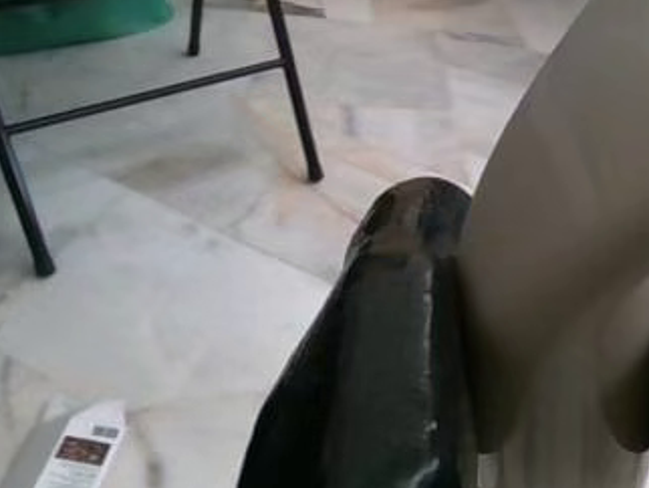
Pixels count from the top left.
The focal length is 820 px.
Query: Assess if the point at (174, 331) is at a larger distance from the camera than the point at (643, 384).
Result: Yes.
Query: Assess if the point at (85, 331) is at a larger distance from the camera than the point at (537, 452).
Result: Yes.
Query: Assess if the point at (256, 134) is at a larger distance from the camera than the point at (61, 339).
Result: Yes.
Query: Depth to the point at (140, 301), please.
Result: 104.2 centimetres.
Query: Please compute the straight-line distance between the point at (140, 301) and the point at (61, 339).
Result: 9.9 centimetres.
